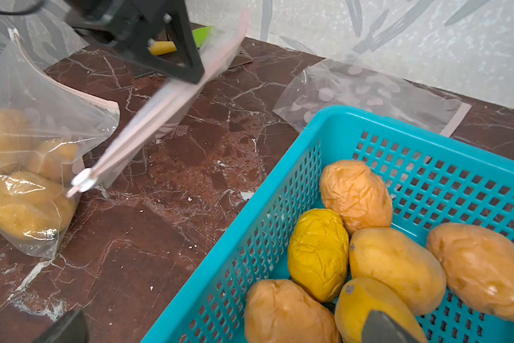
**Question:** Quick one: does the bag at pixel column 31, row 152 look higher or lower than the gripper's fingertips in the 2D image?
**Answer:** Higher

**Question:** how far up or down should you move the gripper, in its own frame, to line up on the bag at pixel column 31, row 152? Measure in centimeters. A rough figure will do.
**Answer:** 5 cm down

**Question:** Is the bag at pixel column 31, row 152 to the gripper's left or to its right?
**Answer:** Left

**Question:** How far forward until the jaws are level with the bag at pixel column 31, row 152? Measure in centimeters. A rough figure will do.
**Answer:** 23 cm

